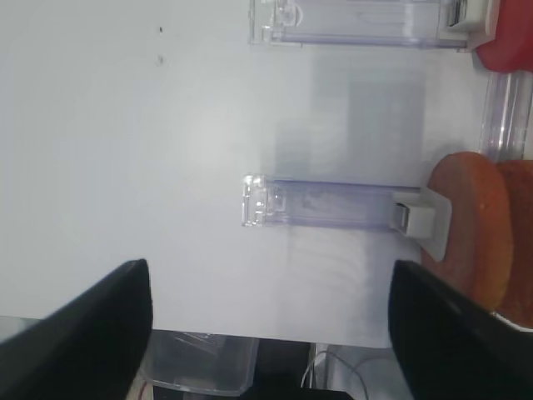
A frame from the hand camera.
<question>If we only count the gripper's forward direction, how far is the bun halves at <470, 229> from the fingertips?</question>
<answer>83 millimetres.</answer>
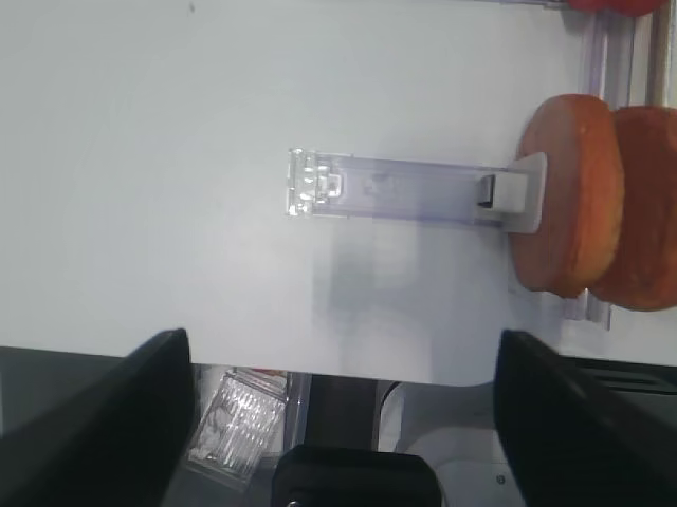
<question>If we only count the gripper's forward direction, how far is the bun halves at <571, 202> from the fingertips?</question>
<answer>99 millimetres.</answer>
